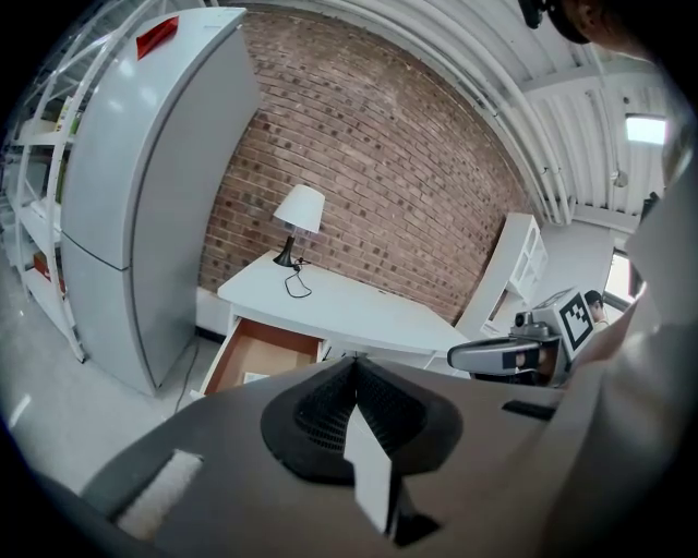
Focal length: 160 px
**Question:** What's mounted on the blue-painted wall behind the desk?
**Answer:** The wall behind the desk isn't painted blue, it's reddish-brown brick, and I don't see anything mounted on it.

**Question:** How far is the spot at (498,263) beyond the spot at (313,315) as seen from the camera?
**Answer:** ~80.0 centimetres

**Question:** Check: the point @ (262,352) nearer than 100 centimetres to camera?
**Answer:** yes

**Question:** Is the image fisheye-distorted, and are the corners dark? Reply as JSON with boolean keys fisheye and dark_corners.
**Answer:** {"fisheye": true, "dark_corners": true}

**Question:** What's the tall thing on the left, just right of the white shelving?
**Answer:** It's a tall grey two-door refrigerator.

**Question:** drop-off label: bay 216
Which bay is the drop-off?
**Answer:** Bay 216

**Question:** Can you tell how far the spot at (414,269) is from the camera?
**Answer:** ~121.4 centimetres

